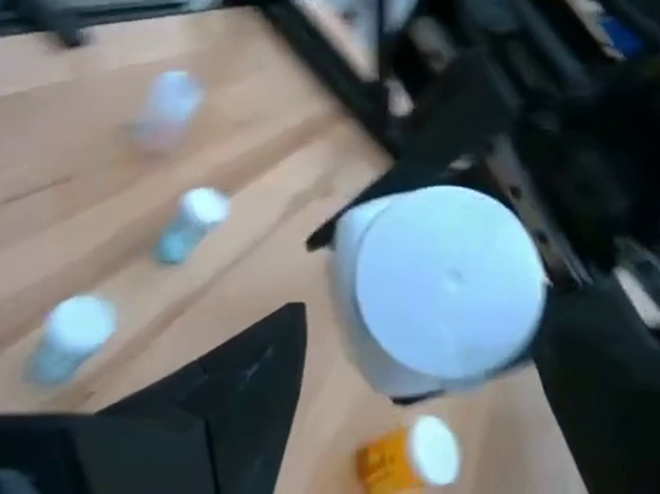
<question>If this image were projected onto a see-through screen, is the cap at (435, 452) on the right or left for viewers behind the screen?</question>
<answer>Left.</answer>
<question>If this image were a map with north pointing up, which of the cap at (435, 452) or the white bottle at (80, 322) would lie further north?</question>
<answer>The white bottle.</answer>
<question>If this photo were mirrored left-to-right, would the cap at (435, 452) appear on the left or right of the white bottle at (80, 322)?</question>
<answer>Left.</answer>
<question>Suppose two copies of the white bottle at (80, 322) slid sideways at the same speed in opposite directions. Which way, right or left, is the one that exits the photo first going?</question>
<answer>Left.</answer>
